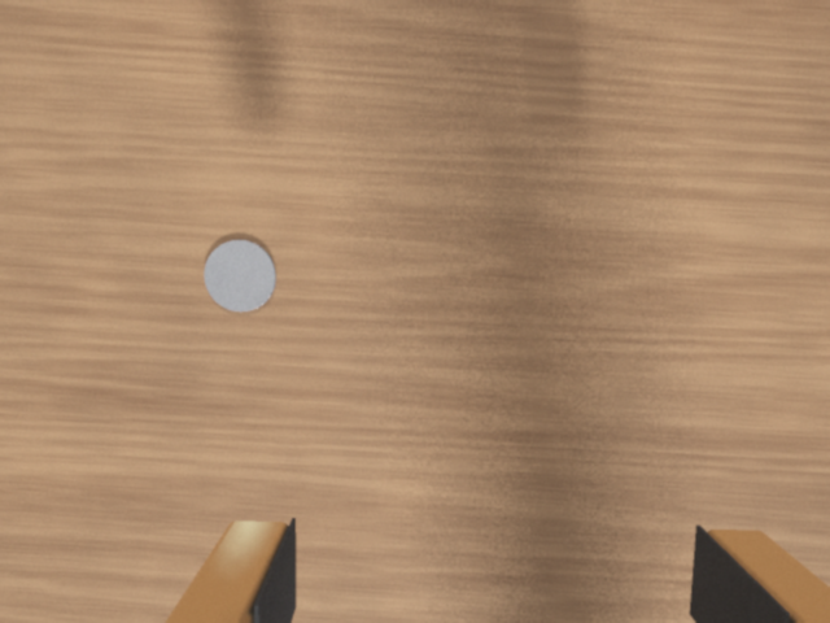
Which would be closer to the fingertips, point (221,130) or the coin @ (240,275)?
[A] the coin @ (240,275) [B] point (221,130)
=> [A]
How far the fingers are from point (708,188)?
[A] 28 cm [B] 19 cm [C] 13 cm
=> [C]
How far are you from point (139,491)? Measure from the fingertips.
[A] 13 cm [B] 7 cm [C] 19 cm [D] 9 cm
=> [A]
